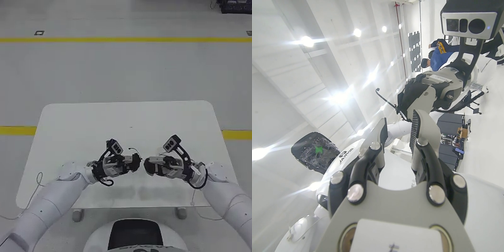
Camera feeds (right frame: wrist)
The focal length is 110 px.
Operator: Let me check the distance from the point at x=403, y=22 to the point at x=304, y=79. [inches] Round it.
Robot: 207 inches.
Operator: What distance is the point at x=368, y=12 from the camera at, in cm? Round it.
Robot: 388 centimeters.
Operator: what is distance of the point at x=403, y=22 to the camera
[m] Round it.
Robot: 4.78 meters.
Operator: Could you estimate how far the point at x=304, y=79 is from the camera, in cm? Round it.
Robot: 331 centimeters.
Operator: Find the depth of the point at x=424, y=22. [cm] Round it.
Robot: 443 centimeters.
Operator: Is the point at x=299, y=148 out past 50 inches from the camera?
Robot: No.
